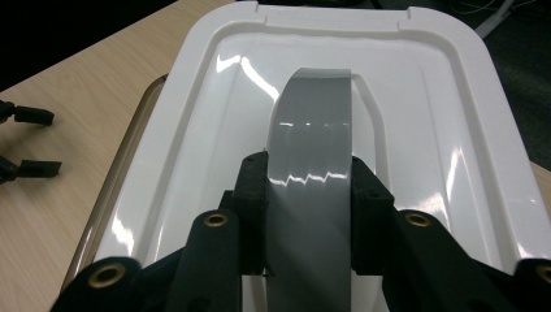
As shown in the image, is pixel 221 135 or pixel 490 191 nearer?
pixel 490 191

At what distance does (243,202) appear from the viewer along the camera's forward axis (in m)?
0.076

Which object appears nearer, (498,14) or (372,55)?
(372,55)

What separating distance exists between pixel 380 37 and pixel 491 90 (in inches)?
2.55

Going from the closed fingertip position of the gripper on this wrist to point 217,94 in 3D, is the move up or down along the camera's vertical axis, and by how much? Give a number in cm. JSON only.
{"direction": "up", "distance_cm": 4.2}

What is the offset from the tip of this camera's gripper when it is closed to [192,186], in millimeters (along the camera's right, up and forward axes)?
(-44, -7, 9)

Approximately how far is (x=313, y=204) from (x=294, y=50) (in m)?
0.110

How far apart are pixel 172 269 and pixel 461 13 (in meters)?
2.038

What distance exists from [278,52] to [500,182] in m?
0.124

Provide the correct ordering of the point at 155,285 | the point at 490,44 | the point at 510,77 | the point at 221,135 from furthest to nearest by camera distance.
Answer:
the point at 490,44 > the point at 510,77 > the point at 221,135 > the point at 155,285

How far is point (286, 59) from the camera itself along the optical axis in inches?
6.40

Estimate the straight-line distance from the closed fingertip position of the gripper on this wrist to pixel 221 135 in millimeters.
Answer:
52

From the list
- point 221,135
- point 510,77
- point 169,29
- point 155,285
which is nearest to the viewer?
point 155,285

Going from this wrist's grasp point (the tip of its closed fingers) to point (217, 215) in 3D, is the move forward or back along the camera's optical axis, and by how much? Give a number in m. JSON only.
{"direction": "back", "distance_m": 0.040}

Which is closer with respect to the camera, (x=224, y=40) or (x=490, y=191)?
(x=490, y=191)

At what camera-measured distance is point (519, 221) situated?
0.097 metres

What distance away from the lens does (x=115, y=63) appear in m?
0.487

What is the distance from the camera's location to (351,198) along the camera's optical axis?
0.083 m

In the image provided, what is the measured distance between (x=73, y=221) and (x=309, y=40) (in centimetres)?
34.7

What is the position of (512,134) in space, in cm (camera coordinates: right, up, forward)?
(10.6, 0.9, 12.5)

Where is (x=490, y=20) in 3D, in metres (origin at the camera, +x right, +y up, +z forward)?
(1.158, 0.729, 1.507)

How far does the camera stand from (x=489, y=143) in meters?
0.119

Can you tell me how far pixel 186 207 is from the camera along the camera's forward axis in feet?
0.370

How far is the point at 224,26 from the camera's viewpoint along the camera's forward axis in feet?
0.558

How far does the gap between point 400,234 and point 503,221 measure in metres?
0.059

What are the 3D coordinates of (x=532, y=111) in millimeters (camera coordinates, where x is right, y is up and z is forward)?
(1145, 198, 1249)

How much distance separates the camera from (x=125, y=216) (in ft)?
0.326
